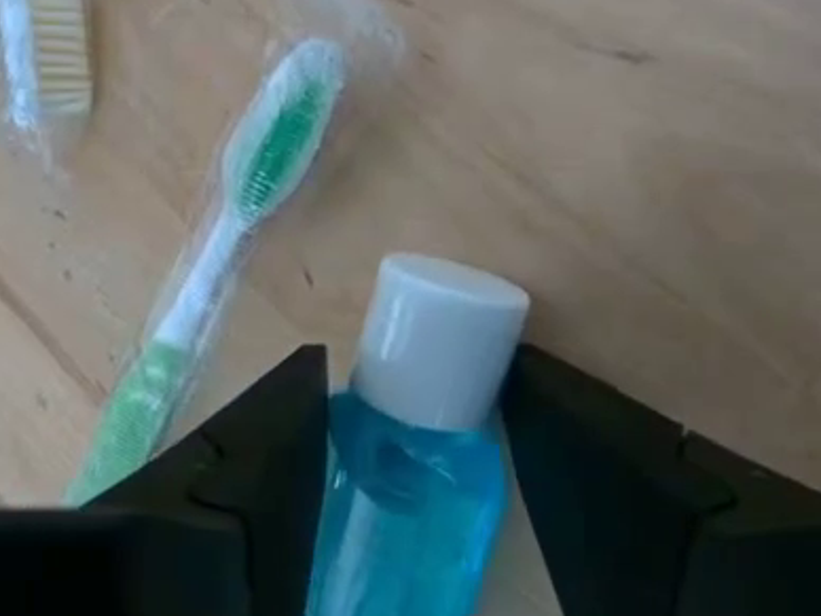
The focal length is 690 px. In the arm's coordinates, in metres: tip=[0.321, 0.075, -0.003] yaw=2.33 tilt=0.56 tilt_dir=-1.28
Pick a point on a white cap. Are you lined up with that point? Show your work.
White cap: pixel (441, 343)
Going straight down, the gripper lands at: (417, 370)
Gap right in the image ≈ 0.011 m
Gap up in the image ≈ 0.009 m
Image right, in the arm's axes = (cos(yaw), sin(yaw)) = (cos(2.33), sin(2.33)) = (-0.688, 0.725)
Image up, in the arm's axes = (-sin(yaw), cos(yaw)) = (-0.725, -0.688)
Move = gap right * image right + gap up * image up = 0.011 * (-0.688, 0.725) + 0.009 * (-0.725, -0.688) = (-0.014, 0.002) m
New position = tip + move = (0.321, 0.075) + (-0.014, 0.002) = (0.307, 0.077) m
Distance to move = sqrt((-0.014)^2 + 0.002^2) = 0.014 m
Lined up (within 0.02 m)? 0.014 < 0.02, so yes
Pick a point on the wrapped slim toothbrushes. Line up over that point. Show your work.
Wrapped slim toothbrushes: pixel (199, 282)
Going straight down, the gripper lands at: (417, 370)
Gap right in the image ≈ -0.046 m
Gap up in the image ≈ 0.010 m
Image right, in the arm's axes = (cos(yaw), sin(yaw)) = (cos(2.33), sin(2.33)) = (-0.688, 0.725)
Image up, in the arm's axes = (-sin(yaw), cos(yaw)) = (-0.725, -0.688)
Move = gap right * image right + gap up * image up = -0.046 * (-0.688, 0.725) + 0.010 * (-0.725, -0.688) = (0.024, -0.040) m
New position = tip + move = (0.321, 0.075) + (0.024, -0.040) = (0.345, 0.035) m
Distance to move = sqrt(0.024^2 + (-0.040)^2) = 0.047 m
Already lined up (within 0.02 m)? 0.047 >= 0.02, so no
